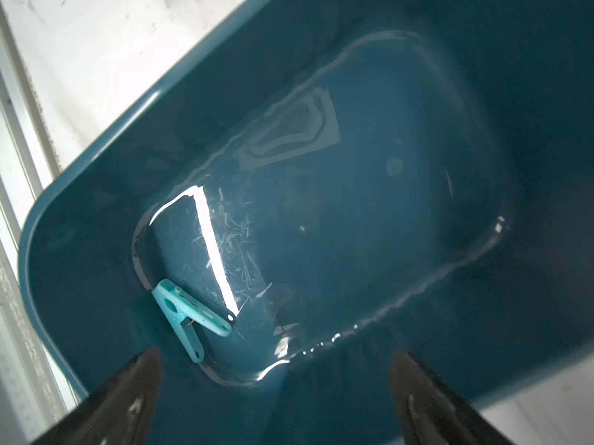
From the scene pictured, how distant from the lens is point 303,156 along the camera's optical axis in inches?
5.97

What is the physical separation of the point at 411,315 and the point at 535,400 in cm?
9.4

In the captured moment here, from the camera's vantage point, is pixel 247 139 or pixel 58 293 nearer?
pixel 58 293

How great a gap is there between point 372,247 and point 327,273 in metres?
0.031

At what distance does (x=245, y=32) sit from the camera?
89mm

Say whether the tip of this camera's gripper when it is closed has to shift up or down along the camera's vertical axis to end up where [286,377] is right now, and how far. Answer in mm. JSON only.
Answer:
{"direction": "down", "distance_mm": 48}

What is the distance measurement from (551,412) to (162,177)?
0.909ft

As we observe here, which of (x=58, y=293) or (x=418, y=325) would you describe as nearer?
(x=58, y=293)

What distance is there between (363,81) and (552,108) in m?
0.082

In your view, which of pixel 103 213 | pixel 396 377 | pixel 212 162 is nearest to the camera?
pixel 396 377

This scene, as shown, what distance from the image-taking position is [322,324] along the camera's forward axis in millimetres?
165

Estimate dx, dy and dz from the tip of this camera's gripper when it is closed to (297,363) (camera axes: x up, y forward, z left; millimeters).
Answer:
(-38, 74, -7)

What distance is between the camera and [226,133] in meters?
0.147

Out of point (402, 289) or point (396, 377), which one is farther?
point (402, 289)

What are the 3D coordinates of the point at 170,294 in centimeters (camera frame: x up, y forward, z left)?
(-4.4, 15.5, 8.3)

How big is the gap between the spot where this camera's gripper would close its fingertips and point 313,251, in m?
0.075

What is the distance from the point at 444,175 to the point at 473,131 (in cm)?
2.6

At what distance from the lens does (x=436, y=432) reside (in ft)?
0.248

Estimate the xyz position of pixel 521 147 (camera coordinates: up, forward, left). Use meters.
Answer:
(0.035, 0.134, -0.111)

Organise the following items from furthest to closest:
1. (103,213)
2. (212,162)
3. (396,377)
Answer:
(212,162), (103,213), (396,377)

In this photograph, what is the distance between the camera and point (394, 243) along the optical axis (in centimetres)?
15.8

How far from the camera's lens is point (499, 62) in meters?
0.120

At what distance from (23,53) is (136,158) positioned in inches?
5.46

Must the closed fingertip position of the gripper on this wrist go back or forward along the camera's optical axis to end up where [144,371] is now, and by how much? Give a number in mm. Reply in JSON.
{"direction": "back", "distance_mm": 19}

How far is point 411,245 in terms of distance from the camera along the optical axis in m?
0.158

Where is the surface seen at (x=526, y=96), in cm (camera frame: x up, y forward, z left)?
(5.2, 11.9, -10.1)

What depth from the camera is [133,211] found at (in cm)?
14.7
